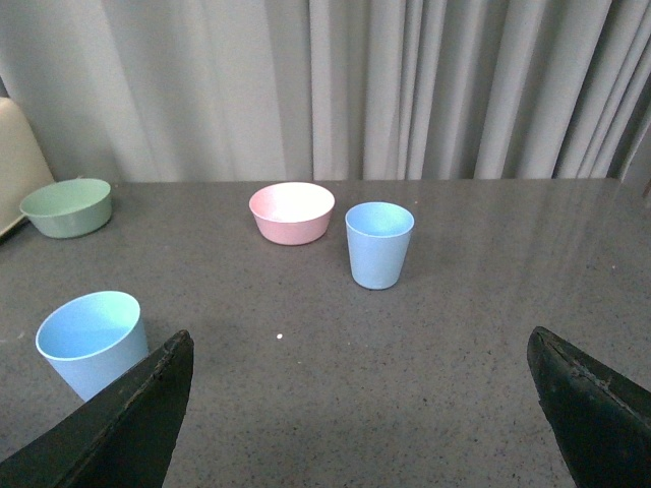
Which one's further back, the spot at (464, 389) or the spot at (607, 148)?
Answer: the spot at (607, 148)
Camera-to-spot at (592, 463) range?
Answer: 79 mm
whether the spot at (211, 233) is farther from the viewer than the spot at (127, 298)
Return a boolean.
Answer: true
